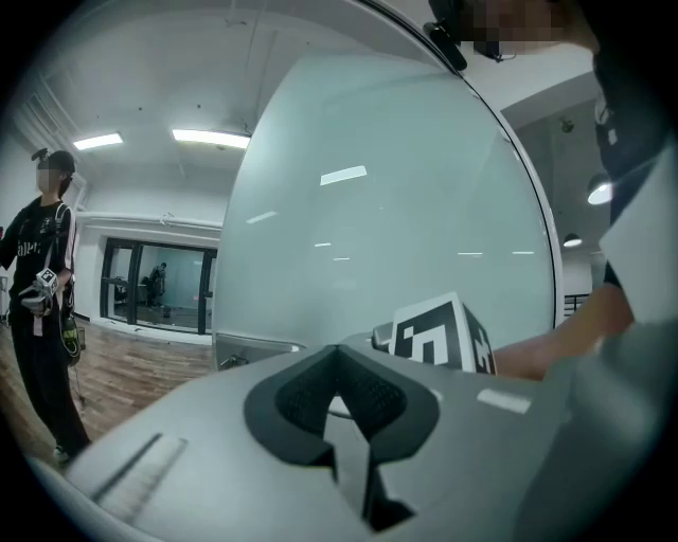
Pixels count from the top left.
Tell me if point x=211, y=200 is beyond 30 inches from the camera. Yes
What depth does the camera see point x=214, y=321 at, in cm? 22.9 centimetres
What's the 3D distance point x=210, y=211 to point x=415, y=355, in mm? 3044 millimetres
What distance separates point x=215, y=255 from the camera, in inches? 91.2 inches
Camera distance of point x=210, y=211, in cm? 206.4 centimetres
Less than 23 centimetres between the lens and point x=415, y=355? Yes
